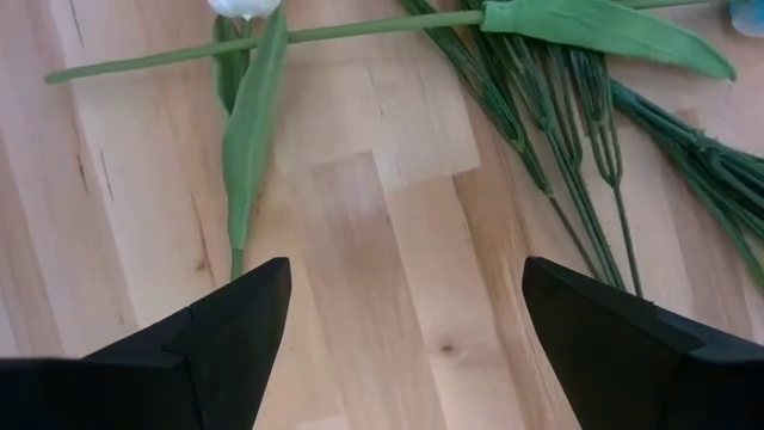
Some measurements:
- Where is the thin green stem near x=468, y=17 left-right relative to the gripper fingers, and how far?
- 2.0 cm to the right.
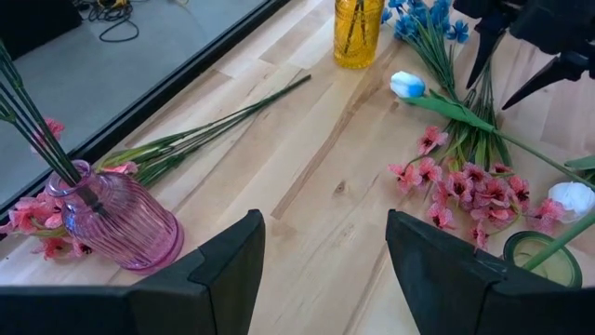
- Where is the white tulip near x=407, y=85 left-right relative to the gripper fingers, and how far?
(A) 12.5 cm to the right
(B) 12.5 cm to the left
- (A)
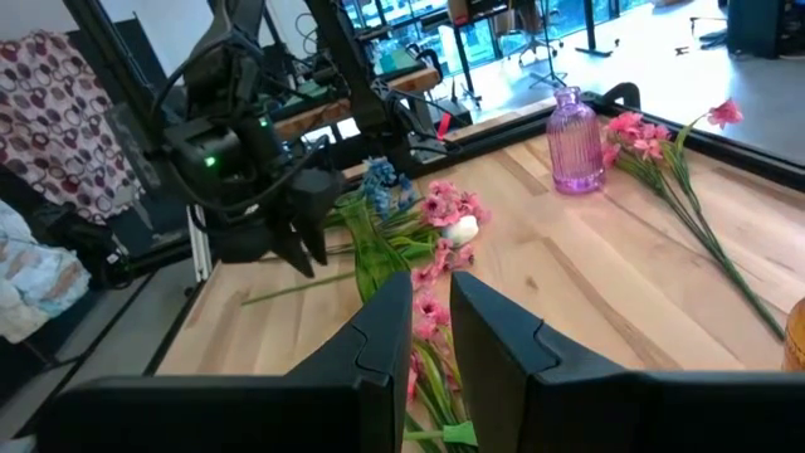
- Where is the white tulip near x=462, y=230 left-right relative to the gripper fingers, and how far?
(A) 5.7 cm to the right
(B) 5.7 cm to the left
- (A)
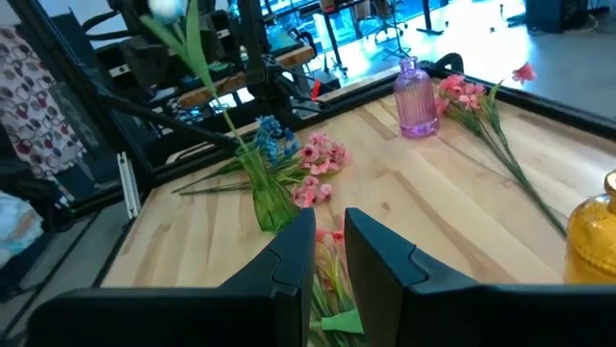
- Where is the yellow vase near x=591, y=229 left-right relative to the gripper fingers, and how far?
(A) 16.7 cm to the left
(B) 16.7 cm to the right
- (B)
